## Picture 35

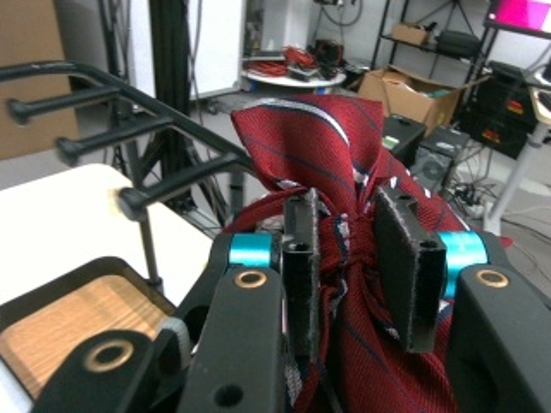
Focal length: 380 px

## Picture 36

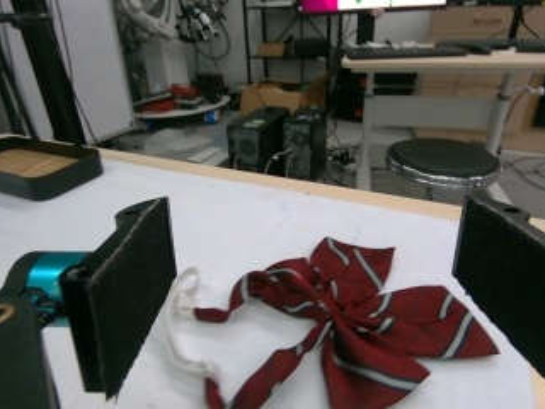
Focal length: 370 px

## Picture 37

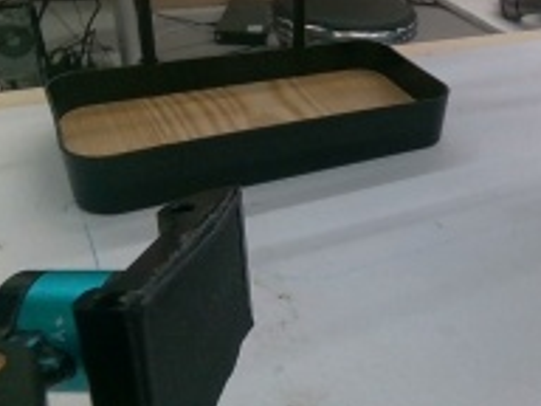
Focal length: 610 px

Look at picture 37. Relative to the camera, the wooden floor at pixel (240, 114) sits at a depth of three hundred sixty-one millimetres.
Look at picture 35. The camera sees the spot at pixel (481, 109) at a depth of two thousand three hundred twenty-five millimetres.
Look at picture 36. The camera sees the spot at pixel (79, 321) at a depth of sixty-two millimetres.
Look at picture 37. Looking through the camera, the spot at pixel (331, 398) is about two hundred seven millimetres away.
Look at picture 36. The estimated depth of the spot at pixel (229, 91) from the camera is three thousand four hundred fifty-six millimetres.
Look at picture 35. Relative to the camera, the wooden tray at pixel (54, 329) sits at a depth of two hundred eighty-nine millimetres.
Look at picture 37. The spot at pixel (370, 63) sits four hundred five millimetres from the camera.
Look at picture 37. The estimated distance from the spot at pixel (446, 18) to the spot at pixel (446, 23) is eighty-seven millimetres.
